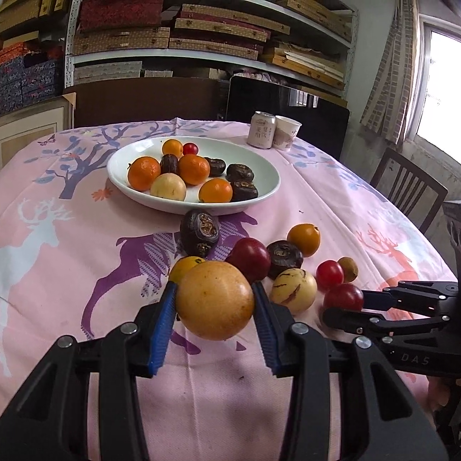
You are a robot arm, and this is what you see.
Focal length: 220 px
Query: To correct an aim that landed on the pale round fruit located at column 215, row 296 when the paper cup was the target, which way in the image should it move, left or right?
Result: right
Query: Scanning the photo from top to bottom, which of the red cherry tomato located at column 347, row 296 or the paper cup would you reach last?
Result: the red cherry tomato
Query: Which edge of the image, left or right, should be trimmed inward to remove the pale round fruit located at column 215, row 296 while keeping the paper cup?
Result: left
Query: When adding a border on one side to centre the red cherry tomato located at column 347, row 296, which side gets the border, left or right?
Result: right
